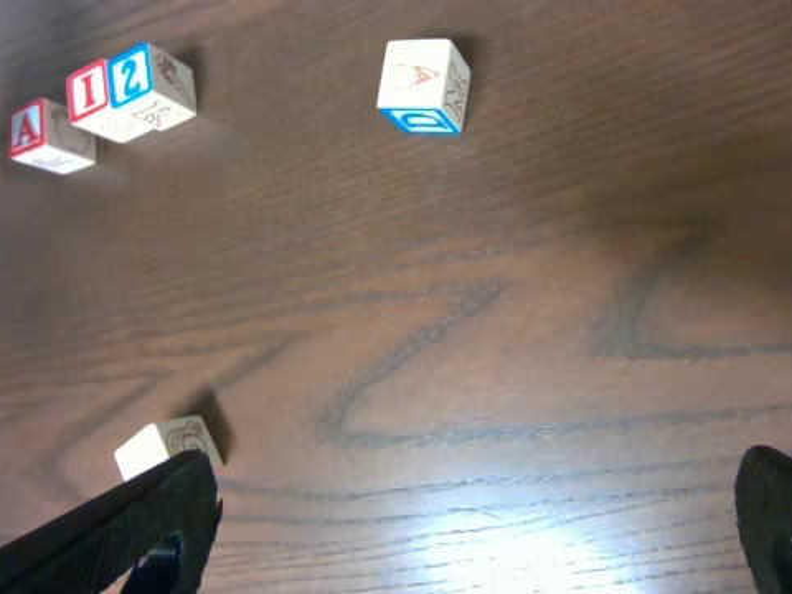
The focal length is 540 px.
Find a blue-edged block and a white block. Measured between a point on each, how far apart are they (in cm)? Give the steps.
Blue-edged block: at (428, 122), depth ~ 23.8 cm
White block: at (424, 89), depth ~ 22.3 cm
Difference across the image ~ 0.9 cm
Depth difference = 23.8 - 22.3 = 1.5 cm
Total distance = sqrt(difference across the image**2 + depth difference**2) = sqrt(0.9**2 + 1.5**2) = 1.7 cm
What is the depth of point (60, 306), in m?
0.32
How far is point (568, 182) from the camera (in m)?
0.23
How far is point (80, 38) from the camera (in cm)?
33.5
